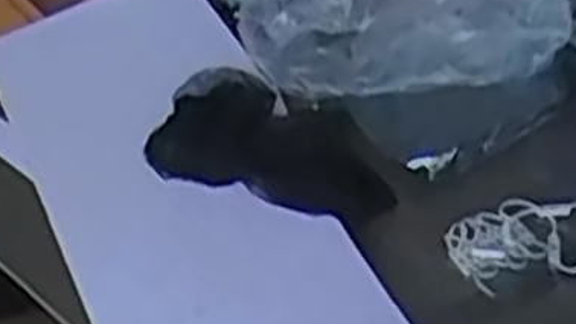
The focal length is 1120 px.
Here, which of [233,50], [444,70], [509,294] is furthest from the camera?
[233,50]

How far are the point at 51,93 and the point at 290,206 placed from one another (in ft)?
0.953

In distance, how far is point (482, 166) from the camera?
882mm

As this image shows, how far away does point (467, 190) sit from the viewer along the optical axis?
875 millimetres

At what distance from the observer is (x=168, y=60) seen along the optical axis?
1056mm

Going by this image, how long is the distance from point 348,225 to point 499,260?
0.119 m

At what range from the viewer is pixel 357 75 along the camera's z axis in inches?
37.20

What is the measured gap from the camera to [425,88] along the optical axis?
0.925 metres

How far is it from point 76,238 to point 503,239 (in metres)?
0.333

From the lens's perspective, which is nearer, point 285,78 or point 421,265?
point 421,265

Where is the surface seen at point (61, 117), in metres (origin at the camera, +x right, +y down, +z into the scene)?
(-0.202, -0.040, 1.020)

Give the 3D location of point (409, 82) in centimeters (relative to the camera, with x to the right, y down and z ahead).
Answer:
(10.1, -6.6, 92.6)

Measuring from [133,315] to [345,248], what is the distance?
0.165 m

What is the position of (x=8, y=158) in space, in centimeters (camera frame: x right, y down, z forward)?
(-24.3, -0.3, 99.4)

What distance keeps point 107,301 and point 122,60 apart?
31.0 centimetres

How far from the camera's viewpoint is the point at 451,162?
0.883 meters

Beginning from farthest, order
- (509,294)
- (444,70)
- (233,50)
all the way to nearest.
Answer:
(233,50) → (444,70) → (509,294)

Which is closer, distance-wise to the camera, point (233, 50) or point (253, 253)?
point (253, 253)

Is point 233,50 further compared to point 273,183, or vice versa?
point 233,50

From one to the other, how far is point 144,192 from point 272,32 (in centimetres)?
17.2

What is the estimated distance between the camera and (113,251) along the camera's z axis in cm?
86.3

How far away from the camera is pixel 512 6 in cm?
95.0

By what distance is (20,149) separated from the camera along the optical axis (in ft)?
3.281
